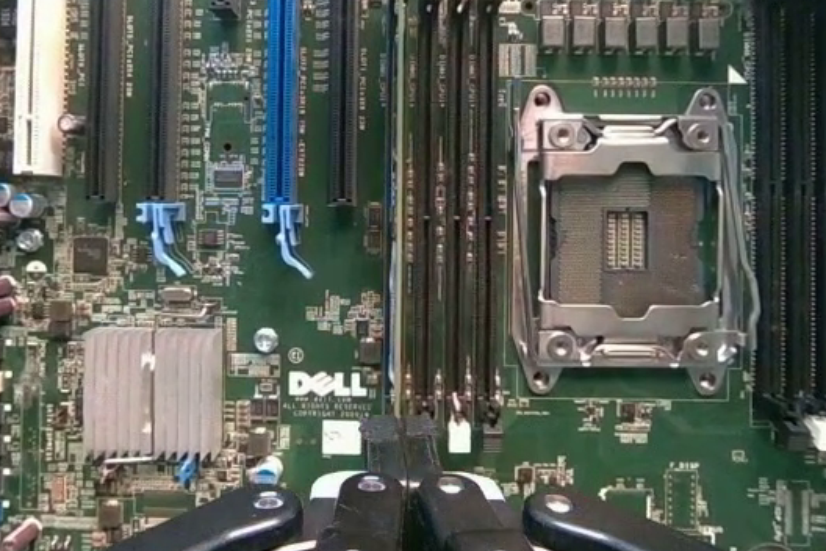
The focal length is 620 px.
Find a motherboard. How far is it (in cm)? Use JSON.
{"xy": [456, 122], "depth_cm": 21.2}
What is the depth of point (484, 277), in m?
0.21
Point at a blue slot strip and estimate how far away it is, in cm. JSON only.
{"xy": [282, 212], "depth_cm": 19.8}
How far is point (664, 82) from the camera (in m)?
0.21
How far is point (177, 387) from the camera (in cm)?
20.5
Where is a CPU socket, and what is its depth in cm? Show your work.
Location: (632, 276)
Endpoints: (634, 366), (636, 114)
Apparent size = sqrt((636 - 634)^2 + (366 - 114)^2) = 252 px
True size ≈ 8.5 cm
Depth = focal length * true size / apparent size = 620 * 8.5 / 252 = 20.9 cm
